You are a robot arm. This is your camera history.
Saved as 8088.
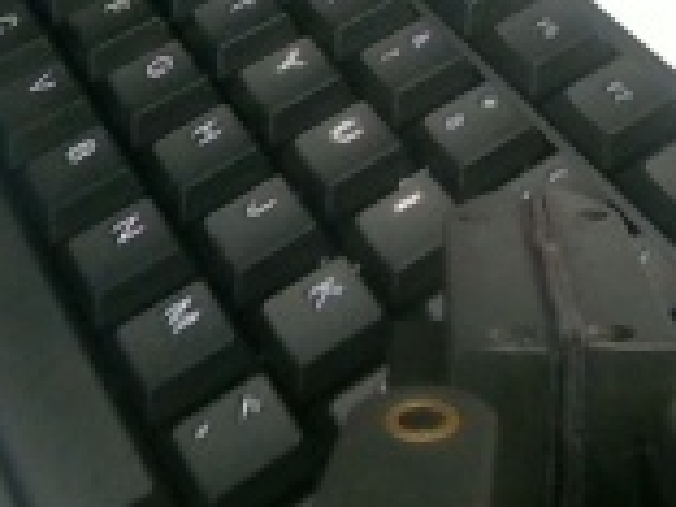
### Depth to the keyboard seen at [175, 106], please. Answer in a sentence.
In this image, the depth of the keyboard seen at [175, 106] is roughly 163 millimeters.

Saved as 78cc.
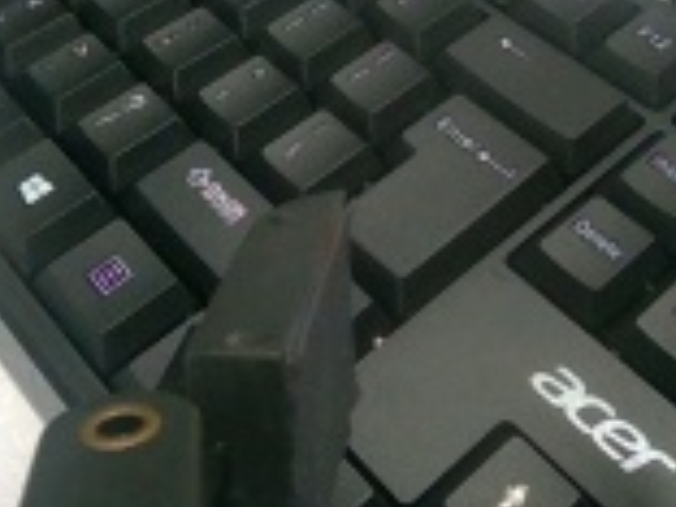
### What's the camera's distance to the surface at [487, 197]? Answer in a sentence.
Looking through the camera, the surface at [487, 197] is about 147 millimeters away.

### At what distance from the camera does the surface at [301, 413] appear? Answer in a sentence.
From the lens, the surface at [301, 413] is about 76 millimeters away.

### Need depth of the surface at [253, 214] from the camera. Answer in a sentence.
The surface at [253, 214] appears at a camera distance of 152 millimeters.

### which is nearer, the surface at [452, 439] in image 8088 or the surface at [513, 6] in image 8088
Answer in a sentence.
Of the surface at [452, 439] in image 8088 and the surface at [513, 6] in image 8088, the lower depth value goes to the surface at [452, 439] in image 8088.

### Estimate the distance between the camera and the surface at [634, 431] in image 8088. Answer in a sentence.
The distance between the camera and the surface at [634, 431] in image 8088 comes out to 75 millimeters.

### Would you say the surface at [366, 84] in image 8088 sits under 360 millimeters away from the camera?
Yes.

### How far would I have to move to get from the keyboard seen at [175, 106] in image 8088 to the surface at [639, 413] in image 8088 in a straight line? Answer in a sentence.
As the crow flies, the keyboard seen at [175, 106] in image 8088 to the surface at [639, 413] in image 8088 is 110 millimeters.

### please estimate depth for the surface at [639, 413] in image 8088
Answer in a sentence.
The depth of the surface at [639, 413] in image 8088 is 74 millimeters.

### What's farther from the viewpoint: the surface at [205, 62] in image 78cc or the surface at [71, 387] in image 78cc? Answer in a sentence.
Ranking the surface at [205, 62] in image 78cc and the surface at [71, 387] in image 78cc by depth, the farther comes out as the surface at [205, 62] in image 78cc.

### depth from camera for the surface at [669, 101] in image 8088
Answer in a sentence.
The estimated depth of the surface at [669, 101] in image 8088 from the camera is 146 millimeters.

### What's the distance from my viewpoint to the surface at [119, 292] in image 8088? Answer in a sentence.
The z-distance from the camera to the surface at [119, 292] in image 8088 is 144 millimeters.

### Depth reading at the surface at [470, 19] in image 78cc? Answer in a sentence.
The surface at [470, 19] in image 78cc appears at a camera distance of 174 millimeters.

